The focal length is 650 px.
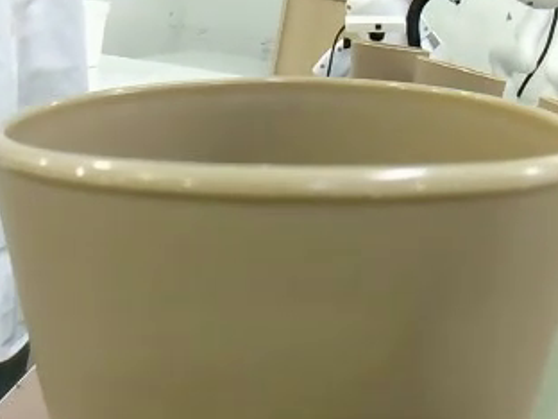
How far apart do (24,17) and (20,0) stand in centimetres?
1.9

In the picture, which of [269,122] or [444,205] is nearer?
[444,205]

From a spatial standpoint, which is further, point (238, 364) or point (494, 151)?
point (494, 151)

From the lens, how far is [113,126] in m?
0.100

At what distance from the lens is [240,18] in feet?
11.769

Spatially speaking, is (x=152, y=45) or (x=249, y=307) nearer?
(x=249, y=307)

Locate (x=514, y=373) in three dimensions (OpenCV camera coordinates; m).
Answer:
(0.026, 0.017, 0.065)

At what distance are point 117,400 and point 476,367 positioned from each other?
36 mm

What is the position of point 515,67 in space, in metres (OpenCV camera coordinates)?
(0.971, -0.600, 2.517)

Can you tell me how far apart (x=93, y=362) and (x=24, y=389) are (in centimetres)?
24.0

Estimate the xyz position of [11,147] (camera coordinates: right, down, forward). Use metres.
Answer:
(-0.026, -0.007, 0.061)

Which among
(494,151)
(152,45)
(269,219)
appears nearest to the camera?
(269,219)

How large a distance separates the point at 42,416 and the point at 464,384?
9.43 inches

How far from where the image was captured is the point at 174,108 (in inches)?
4.24

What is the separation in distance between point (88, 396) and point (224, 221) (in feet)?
0.089

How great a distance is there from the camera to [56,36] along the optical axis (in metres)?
0.529

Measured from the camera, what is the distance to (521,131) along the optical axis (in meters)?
0.092

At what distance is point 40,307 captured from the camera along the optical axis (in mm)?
63

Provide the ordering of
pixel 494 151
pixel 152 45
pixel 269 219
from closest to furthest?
pixel 269 219 → pixel 494 151 → pixel 152 45

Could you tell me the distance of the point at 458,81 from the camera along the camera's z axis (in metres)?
0.601

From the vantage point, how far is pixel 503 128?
9.5cm

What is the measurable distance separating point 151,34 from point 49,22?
2833 millimetres

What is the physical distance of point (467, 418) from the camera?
6.3 centimetres
